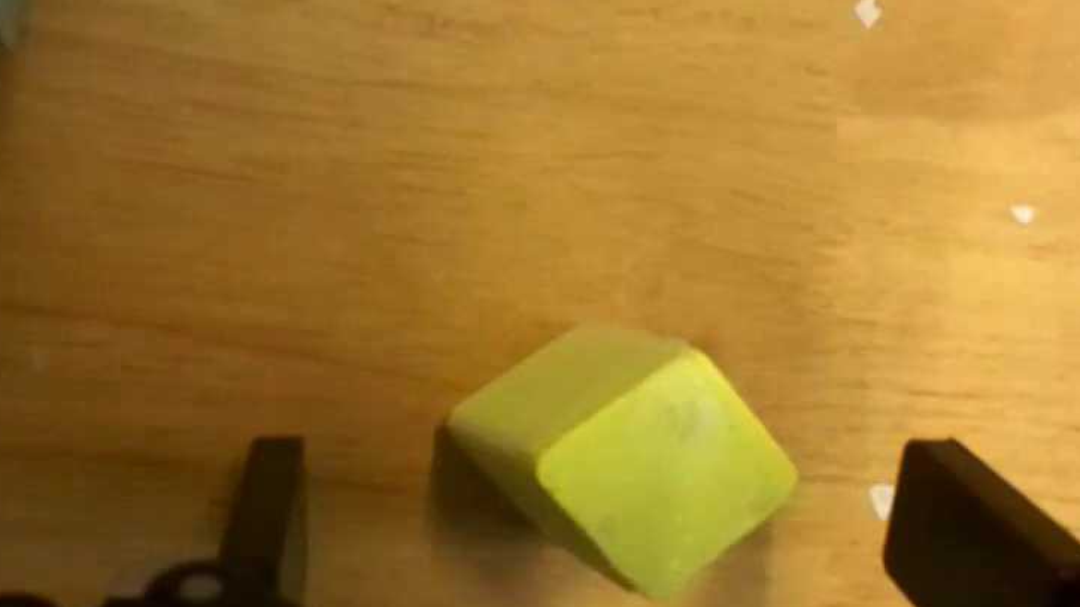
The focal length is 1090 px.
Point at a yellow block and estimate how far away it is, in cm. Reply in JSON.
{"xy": [631, 464], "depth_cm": 13.9}
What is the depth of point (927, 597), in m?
0.15
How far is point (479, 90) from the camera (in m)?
0.15
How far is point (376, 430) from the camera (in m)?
0.16
